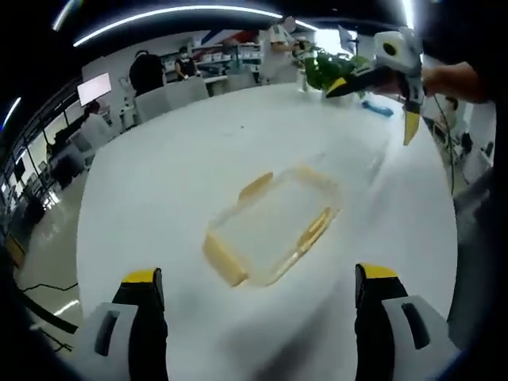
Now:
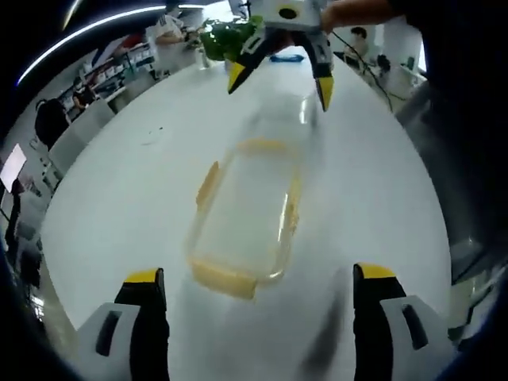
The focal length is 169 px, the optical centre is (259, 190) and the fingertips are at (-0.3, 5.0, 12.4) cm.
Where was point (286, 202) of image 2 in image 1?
[307, 228]
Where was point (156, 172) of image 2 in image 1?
[222, 160]
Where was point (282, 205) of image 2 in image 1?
[304, 230]
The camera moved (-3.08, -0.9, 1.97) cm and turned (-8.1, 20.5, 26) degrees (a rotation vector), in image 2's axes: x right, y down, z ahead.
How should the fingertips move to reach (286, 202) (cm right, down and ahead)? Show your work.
Match in image 1: (307, 228)
Lens distortion: too large to triangulate
Estimated depth ≈ 18.8 cm
Right of the camera = (x - centre x) * depth / focal length = (286 - 259) * 18.8 / 169 = 3.0 cm
Down from the camera = (y - centre y) * depth / focal length = (202 - 190) * 18.8 / 169 = 1.3 cm
From the fingertips = (right, down, depth) - fingertips = (3.0, 1.3, 18.8) - (-0.3, 5.0, 12.4) = (3.3, -3.7, 6.4) cm
Between the fingers? no
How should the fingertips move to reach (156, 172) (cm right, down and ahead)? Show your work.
Match in image 1: (222, 160)
Lens distortion: too large to triangulate
Estimated depth ≈ 24.1 cm
Right of the camera ≈ -17.0 cm
Down from the camera ≈ -2.9 cm
From the fingertips = (right, down, depth) - fingertips = (-17.0, -2.9, 24.1) - (-0.3, 5.0, 12.4) = (-16.7, -7.9, 11.7) cm
Between the fingers? no
